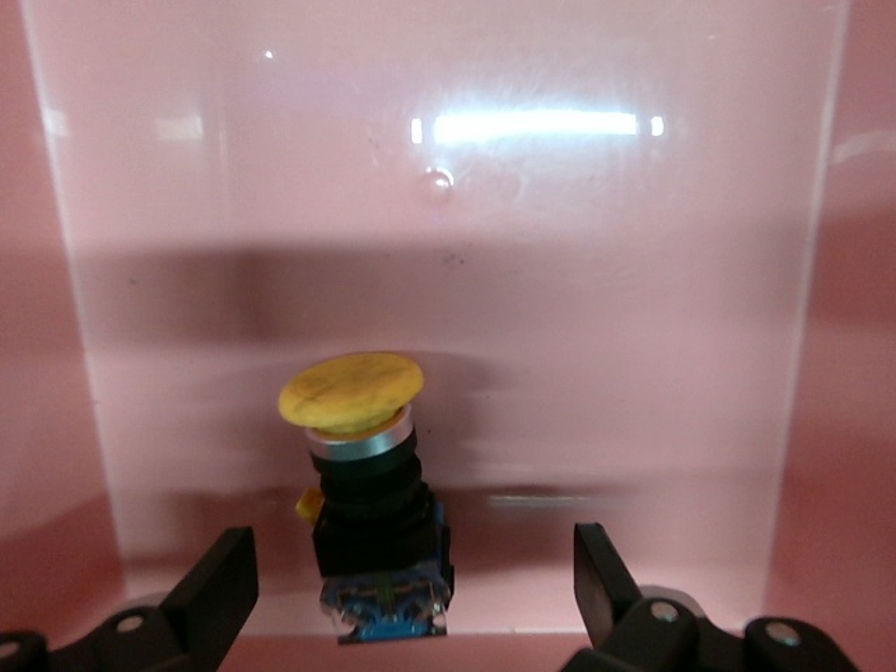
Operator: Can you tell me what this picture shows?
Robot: A push button with a rounded yellow cap and a black body lies in a shiny pink bin, with the two black jaws of an open gripper at the bottom edge.
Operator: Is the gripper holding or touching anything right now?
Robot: No, its black jaws are open and not holding anything.
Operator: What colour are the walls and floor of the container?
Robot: They are pink.
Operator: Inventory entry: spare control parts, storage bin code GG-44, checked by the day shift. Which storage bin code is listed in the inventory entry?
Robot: GG-44
Operator: Is the separation between the button located at [367, 490] and the tool tip below 0.6 inches? (yes/no)
Robot: No.
